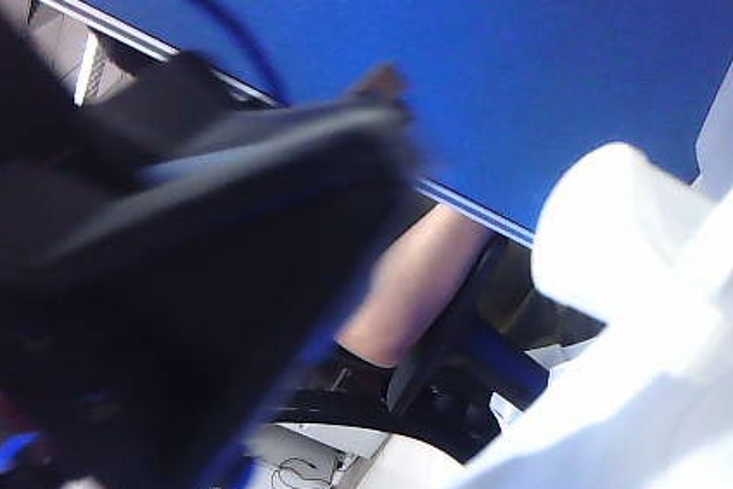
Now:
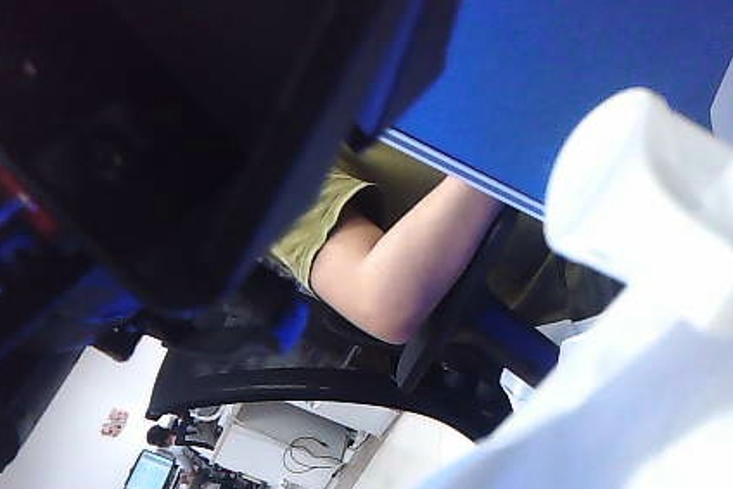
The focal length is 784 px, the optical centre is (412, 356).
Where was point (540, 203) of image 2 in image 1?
[530, 231]
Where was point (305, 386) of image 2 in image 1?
[294, 408]
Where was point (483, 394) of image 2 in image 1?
[472, 418]
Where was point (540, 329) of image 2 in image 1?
[529, 353]
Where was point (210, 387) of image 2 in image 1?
hidden
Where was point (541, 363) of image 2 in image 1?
[531, 388]
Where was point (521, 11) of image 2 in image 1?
[511, 47]
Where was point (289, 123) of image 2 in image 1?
moved
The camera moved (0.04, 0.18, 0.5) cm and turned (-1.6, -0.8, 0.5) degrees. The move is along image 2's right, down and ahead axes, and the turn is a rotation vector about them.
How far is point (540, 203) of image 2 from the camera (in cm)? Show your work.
In image 1: (530, 231)
Lens distortion: small
Corrected for the turn = (530, 231) rotated by (1.6, 0.8, -0.5) degrees = (541, 207)
Disparity in y = 207 - 203 = 4 px, too small to triangulate
Depth by eye ≈ 45.8 cm
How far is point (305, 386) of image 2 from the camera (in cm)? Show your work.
In image 1: (294, 408)
Lens distortion: small
Corrected for the turn = (294, 408) rotated by (1.6, 0.8, -0.5) degrees = (306, 387)
Disparity in x = 306 - 305 = 1 px, too small to triangulate
Depth by eye ≈ 106.5 cm
